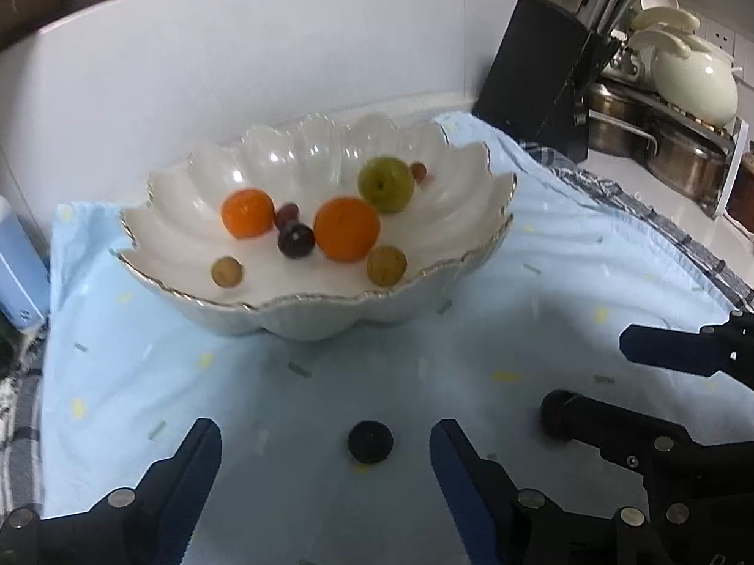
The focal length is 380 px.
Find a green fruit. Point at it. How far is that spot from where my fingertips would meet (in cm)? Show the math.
Where the fingertips would meet: at (323, 424), depth ≈ 13.1 cm
Green fruit: at (385, 184), depth ≈ 28.5 cm
Forward = object depth - fingertip depth = 28.5 - 13.1 = 15.4 cm
Right of the fingertips ≈ 5.0 cm
Down from the fingertips ≈ -15.0 cm
Total distance = √(forward² + right² + down²) = √(15.4² + 5.0² + (-15.0)²) = 22.1 cm
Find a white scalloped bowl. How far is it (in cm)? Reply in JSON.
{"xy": [470, 217], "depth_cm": 25.2}
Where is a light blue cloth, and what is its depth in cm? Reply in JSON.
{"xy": [268, 523], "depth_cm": 15.6}
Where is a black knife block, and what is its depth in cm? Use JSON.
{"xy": [543, 77], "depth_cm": 32.9}
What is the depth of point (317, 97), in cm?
36.8
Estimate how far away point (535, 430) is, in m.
0.171
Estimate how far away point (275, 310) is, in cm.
16.0
